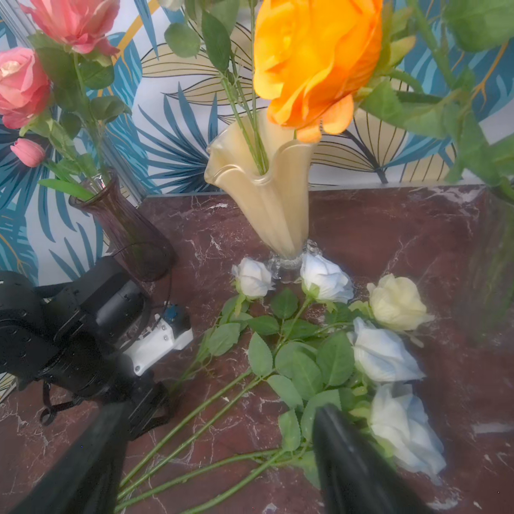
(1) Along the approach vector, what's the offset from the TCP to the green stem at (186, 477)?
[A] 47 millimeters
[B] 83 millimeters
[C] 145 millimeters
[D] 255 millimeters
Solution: [C] 145 millimeters
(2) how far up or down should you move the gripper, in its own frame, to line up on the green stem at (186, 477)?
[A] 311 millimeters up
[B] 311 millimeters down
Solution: [B] 311 millimeters down
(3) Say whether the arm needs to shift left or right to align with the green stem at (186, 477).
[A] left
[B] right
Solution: [A] left
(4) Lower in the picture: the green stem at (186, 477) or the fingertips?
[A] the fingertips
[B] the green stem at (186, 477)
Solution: [B] the green stem at (186, 477)
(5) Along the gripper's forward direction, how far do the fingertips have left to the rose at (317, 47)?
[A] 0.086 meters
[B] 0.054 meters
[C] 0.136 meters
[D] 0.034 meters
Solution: [A] 0.086 meters
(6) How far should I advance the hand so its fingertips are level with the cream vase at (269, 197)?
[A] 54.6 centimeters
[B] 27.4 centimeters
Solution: [B] 27.4 centimeters
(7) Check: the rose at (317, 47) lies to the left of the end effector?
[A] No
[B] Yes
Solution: [A] No
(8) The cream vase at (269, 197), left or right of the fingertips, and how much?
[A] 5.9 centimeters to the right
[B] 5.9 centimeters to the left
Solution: [A] 5.9 centimeters to the right
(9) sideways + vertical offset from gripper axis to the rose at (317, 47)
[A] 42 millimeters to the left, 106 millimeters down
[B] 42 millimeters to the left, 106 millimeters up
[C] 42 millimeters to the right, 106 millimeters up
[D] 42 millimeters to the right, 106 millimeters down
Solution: [C] 42 millimeters to the right, 106 millimeters up
